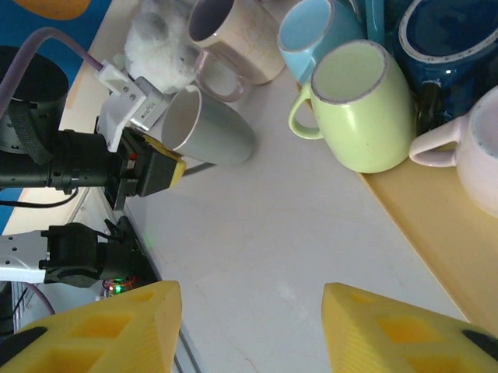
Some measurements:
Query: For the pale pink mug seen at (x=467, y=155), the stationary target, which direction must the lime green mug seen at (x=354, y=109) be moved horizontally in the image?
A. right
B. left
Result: A.
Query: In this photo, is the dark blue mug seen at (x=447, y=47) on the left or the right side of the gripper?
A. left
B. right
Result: B.
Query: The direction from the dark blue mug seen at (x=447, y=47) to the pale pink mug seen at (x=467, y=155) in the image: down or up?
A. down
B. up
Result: A.
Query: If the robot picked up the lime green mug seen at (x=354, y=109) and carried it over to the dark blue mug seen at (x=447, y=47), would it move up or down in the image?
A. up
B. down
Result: A.
